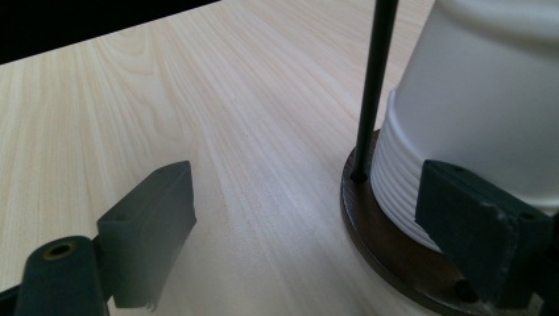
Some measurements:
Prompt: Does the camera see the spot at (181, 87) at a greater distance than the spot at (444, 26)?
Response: Yes.

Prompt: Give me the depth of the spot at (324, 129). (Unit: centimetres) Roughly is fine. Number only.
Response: 19

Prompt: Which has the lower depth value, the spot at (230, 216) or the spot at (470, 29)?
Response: spot at (470, 29)

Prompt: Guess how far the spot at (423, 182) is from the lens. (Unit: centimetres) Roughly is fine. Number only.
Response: 9

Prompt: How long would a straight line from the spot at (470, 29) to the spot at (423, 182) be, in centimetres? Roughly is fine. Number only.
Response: 4

